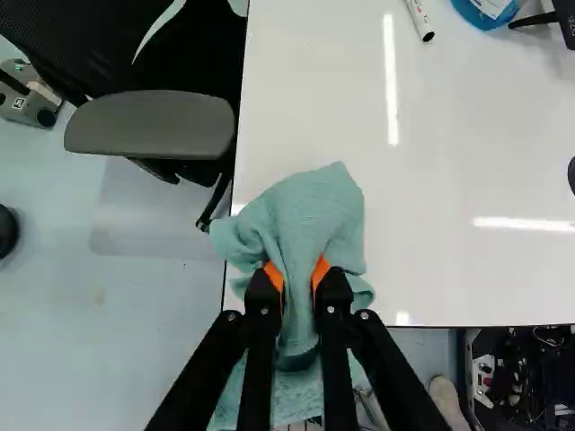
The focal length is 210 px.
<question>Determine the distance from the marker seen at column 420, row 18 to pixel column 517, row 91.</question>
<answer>Approximately 18.4 cm.</answer>
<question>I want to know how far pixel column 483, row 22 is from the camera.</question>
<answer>Approximately 31.9 cm.</answer>
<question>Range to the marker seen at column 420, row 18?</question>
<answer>Approximately 31.7 cm.</answer>
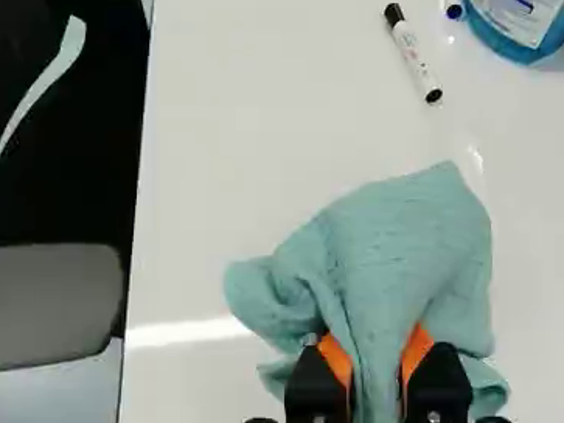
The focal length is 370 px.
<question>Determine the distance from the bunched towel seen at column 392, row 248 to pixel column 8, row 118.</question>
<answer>Approximately 73.3 cm.</answer>
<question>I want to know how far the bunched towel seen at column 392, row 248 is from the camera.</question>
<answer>Approximately 13.0 cm.</answer>
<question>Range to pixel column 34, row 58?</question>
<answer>Approximately 70.6 cm.</answer>
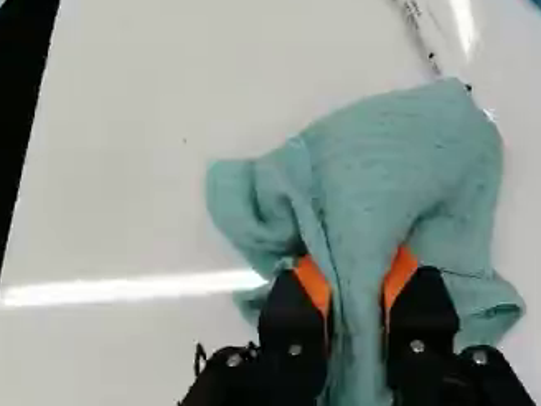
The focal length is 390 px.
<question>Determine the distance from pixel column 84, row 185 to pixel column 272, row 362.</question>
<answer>Approximately 17.5 cm.</answer>
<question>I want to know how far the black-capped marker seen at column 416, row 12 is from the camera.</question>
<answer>Approximately 25.1 cm.</answer>
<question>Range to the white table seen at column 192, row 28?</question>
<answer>Approximately 28.2 cm.</answer>
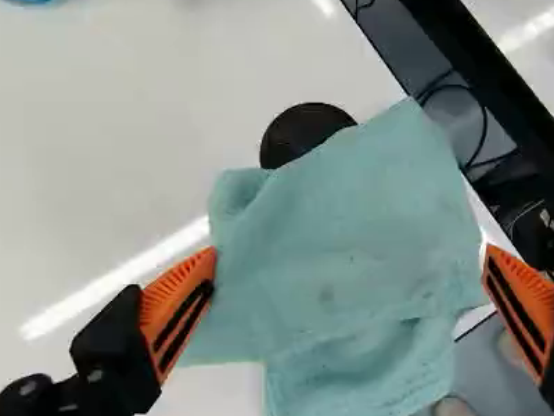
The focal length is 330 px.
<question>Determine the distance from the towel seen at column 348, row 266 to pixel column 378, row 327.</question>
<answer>Approximately 5.0 cm.</answer>
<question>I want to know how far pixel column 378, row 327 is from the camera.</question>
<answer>Approximately 23.4 cm.</answer>
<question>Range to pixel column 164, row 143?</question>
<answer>Approximately 30.2 cm.</answer>
